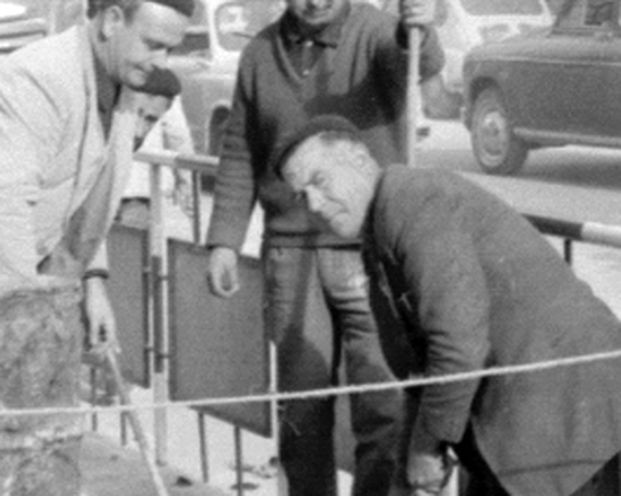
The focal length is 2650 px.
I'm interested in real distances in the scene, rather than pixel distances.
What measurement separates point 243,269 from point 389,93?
1164 mm

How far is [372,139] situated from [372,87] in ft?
0.40

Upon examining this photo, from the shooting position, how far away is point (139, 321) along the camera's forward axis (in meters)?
8.02

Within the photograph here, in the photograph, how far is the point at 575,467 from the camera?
5001 millimetres

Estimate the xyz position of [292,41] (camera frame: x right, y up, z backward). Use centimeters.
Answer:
(-4, 49, -630)

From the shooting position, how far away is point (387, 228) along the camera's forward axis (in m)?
4.97

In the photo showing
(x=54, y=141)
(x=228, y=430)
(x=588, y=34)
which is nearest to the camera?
(x=54, y=141)

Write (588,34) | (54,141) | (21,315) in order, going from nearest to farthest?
(21,315)
(54,141)
(588,34)

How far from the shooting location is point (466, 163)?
18987mm

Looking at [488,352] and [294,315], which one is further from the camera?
[294,315]

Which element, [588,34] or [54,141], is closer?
[54,141]

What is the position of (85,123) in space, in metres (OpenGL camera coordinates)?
(-0.47, 0.26, -5.58)

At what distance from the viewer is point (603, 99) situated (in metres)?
17.4

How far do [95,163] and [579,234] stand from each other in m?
1.05

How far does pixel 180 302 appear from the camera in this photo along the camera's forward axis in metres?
7.64

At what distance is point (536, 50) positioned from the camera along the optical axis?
18.1 m

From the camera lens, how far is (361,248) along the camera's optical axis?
5.70m

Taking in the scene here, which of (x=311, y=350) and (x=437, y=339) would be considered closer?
(x=437, y=339)

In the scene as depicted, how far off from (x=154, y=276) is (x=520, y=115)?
34.9 ft

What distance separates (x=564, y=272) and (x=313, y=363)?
1231mm

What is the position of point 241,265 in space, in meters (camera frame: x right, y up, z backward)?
(-0.19, -0.05, -7.22)

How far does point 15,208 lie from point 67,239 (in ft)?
1.85

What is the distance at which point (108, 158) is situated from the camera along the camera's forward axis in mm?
5713
